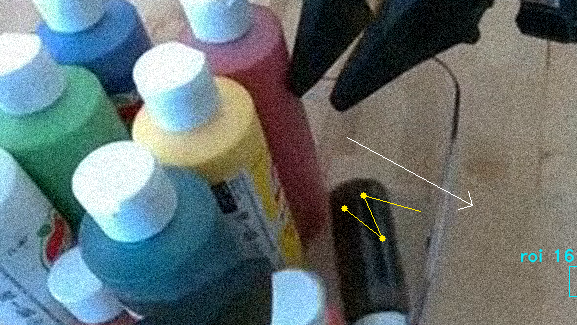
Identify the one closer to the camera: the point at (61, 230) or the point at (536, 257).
That's the point at (61, 230).
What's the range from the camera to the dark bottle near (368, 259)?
32.4 cm.
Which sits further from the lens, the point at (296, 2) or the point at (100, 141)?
The point at (296, 2) is further.
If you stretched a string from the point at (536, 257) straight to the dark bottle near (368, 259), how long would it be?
9.9 cm or so.
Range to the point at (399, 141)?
It's about 41.4 cm away.
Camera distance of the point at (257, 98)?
The point at (257, 98) sits about 28.8 cm away.
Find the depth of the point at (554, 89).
About 41.6 cm from the camera.
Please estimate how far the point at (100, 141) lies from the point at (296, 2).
28.7 cm or so.
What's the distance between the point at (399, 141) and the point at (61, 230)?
roughly 21.6 cm
